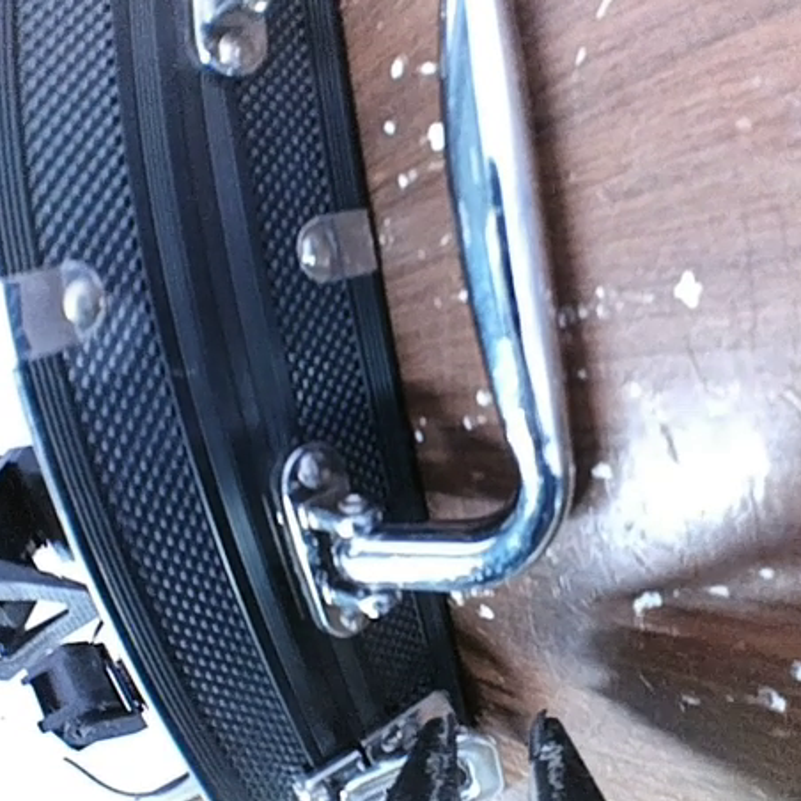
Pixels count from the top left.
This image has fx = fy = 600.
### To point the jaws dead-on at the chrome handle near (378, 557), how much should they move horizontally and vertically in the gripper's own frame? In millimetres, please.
To center the chrome handle near (378, 557) on the tool axis, the gripper moves 18 millimeters to the left and 33 millimeters up.

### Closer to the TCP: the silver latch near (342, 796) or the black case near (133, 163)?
The closer one is the silver latch.

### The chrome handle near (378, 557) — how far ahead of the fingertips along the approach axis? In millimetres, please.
10 millimeters.

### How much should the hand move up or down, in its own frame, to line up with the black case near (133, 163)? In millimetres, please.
The up/down move of the end effector in its own frame that lines it up with the black case near (133, 163) is 92 millimeters up.

